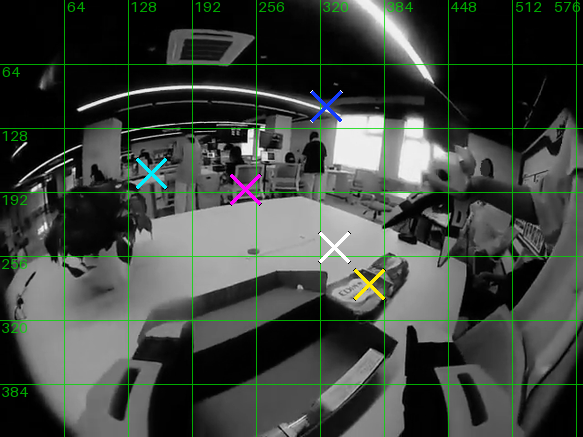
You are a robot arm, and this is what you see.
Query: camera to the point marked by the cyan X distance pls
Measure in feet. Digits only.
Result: 11.8
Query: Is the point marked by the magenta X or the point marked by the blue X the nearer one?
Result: point marked by the magenta X
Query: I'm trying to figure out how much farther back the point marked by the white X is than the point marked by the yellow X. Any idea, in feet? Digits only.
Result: 0.9
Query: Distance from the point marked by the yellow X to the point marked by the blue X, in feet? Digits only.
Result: 17.9
